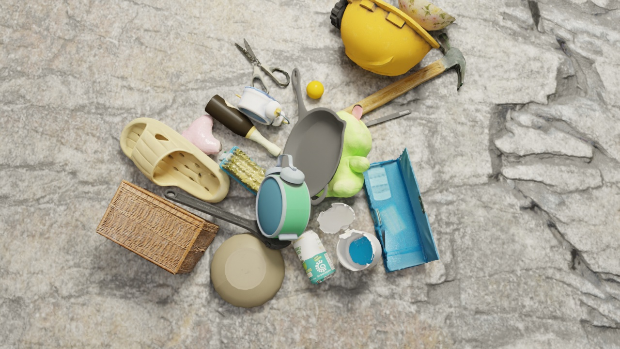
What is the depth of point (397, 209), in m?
0.849
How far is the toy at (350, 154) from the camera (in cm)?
92.3
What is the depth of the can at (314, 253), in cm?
89.7
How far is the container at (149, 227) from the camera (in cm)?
87.4
